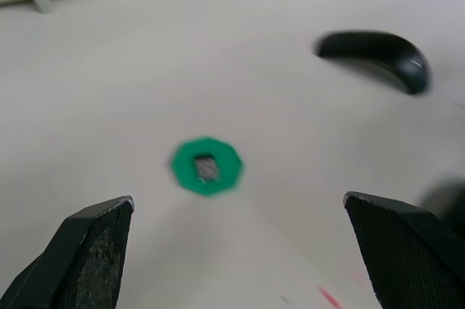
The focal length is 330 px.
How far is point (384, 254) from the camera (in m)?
0.08
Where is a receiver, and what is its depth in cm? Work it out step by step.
Location: (206, 167)
Opposite edges: (176, 177), (238, 154)
Size in pixels = sqrt((238 - 176)^2 + (177 - 154)^2) = 66 px
Physical size: about 4.8 cm
Distance = focal length * physical size / size in pixels = 330 * 4.8 / 66 = 24.0 cm
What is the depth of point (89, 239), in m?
0.07
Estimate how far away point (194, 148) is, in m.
0.23
